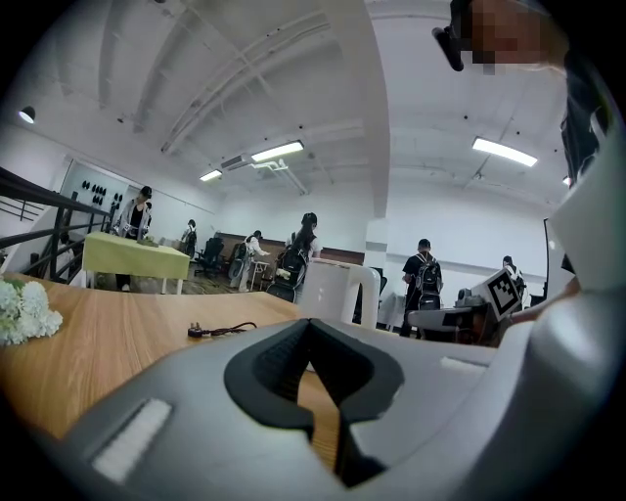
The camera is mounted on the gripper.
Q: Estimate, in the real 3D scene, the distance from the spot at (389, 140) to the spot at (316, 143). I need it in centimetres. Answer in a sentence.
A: The spot at (316, 143) lies at a distance from the spot at (389, 140) of about 217.0 cm.
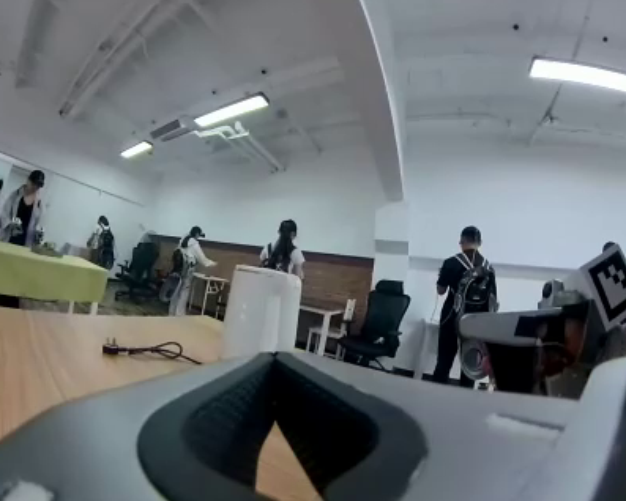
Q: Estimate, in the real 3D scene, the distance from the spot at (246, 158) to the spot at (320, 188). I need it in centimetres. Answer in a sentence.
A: The spot at (320, 188) lies at a distance from the spot at (246, 158) of about 181.0 cm.
